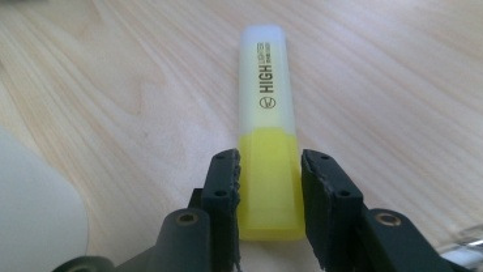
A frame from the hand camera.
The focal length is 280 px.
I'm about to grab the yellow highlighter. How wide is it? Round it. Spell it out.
Two centimetres.
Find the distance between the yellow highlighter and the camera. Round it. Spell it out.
Eleven centimetres.
